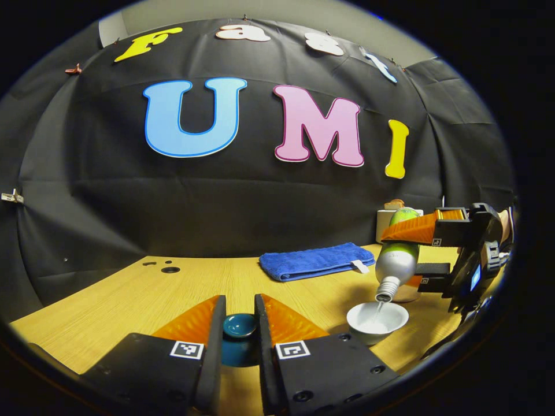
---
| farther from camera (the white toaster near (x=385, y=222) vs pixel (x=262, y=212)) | The white toaster near (x=385, y=222). |
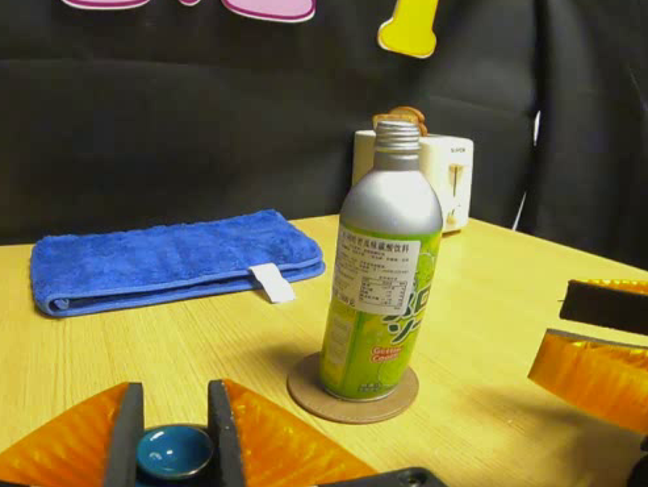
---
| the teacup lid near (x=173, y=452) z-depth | 4.3 inches. |
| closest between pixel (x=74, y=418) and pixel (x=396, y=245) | Pixel (x=74, y=418). |
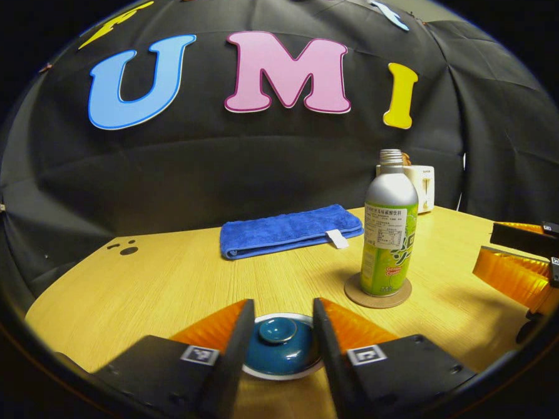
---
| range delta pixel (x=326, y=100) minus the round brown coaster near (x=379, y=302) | 11.4 inches. |
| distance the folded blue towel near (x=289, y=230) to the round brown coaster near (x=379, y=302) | 11.7 inches. |
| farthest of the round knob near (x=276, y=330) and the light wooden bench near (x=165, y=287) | The light wooden bench. |
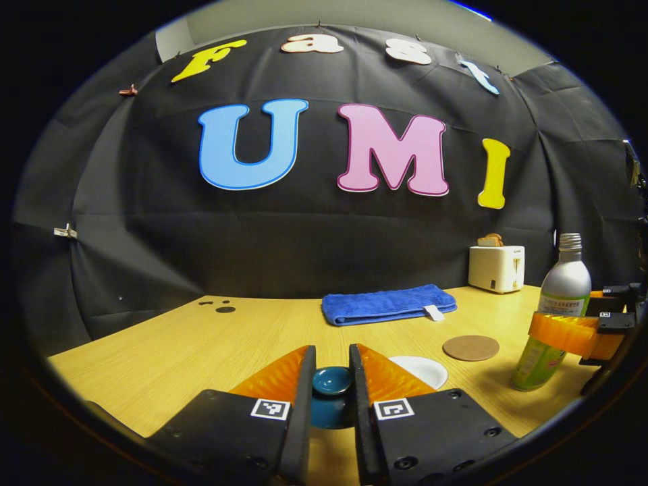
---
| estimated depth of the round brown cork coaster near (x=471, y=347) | 9.6 inches. |
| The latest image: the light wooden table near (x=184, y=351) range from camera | 10.5 inches. |
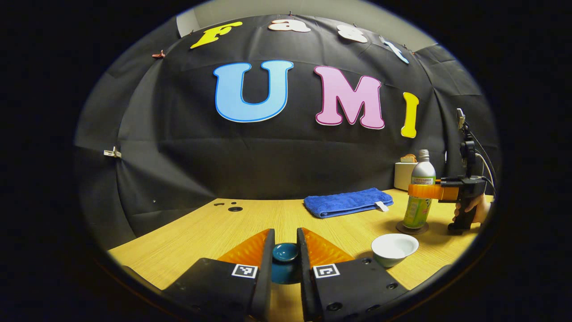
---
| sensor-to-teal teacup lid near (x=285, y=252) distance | 4.1 inches. |
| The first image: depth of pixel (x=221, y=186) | 21.4 inches. |
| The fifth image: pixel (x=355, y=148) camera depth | 23.4 inches. |
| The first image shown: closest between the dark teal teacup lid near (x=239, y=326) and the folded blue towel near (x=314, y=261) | The dark teal teacup lid. |
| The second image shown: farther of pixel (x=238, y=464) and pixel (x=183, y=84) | Pixel (x=183, y=84). |
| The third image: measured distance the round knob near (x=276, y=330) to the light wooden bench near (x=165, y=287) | 10.4 inches. |
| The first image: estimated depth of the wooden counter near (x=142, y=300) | 9.4 inches. |
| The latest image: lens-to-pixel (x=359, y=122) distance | 22.0 inches. |
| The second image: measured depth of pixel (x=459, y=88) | 31.9 inches. |
